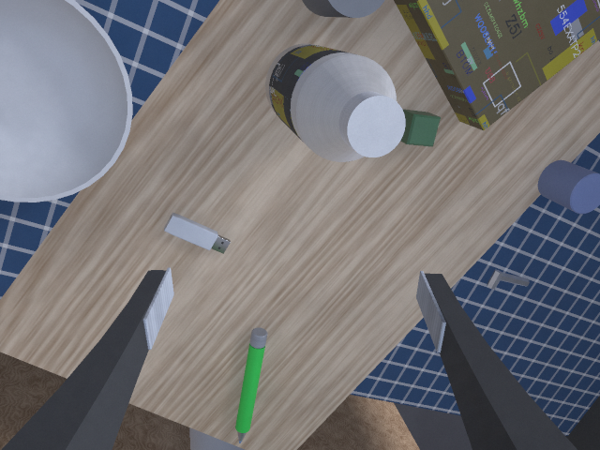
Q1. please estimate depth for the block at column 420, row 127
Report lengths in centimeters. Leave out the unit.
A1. 35.9

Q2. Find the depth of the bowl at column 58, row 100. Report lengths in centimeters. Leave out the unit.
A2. 30.9

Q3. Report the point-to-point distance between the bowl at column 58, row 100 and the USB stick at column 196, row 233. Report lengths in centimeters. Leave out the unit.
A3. 13.2

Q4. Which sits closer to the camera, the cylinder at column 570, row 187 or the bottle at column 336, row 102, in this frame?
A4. bottle

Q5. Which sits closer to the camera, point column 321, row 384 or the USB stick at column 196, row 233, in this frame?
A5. USB stick at column 196, row 233

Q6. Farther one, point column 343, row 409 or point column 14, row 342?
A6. point column 343, row 409

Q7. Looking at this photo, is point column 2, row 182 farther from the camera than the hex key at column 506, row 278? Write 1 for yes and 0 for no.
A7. 0

